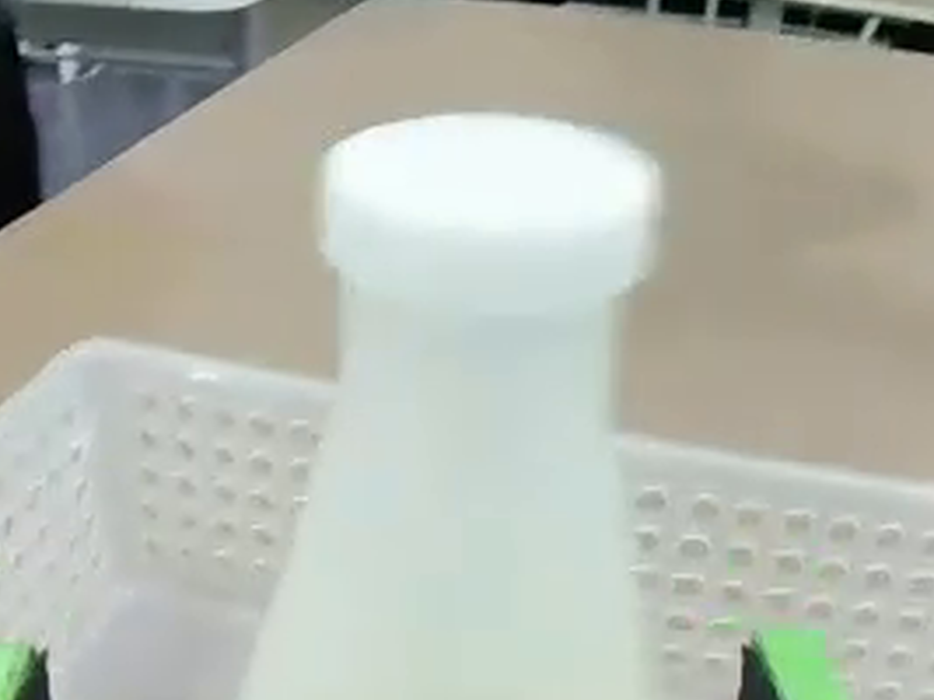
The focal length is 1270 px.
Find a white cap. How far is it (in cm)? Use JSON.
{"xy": [494, 215], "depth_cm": 17.8}
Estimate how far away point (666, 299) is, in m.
0.56
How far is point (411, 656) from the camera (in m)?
0.20
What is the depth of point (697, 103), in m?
0.84
